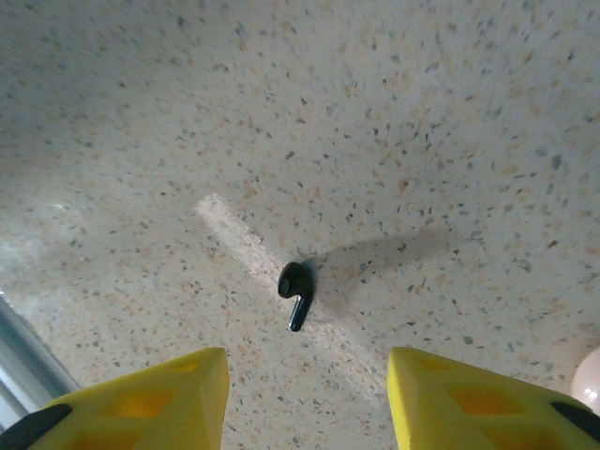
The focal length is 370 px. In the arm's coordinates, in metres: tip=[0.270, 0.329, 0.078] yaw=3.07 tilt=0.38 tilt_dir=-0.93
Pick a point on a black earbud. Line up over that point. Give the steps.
Black earbud: at (296, 280)
Where the gripper would land: (346, 283)
Error right in the image ≈ -0.019 m
Error up in the image ≈ 0.003 m
Image right, in the arm's axes = (cos(yaw), sin(yaw)) = (cos(3.07), sin(3.07)) = (-0.997, 0.072)
Image up, in the arm's axes = (-sin(yaw), cos(yaw)) = (-0.072, -0.997)
Move = error right × image right + error up × image up = -0.019 × (-0.997, 0.072) + 0.003 × (-0.072, -0.997) = (0.019, -0.004) m
New position = tip + move = (0.270, 0.329) + (0.019, -0.004) = (0.289, 0.325) m
Distance to move = √(0.019² + (-0.004)²) = 0.019 m
Lined up already (within 0.02 m)? 0.019 < 0.02, so yes
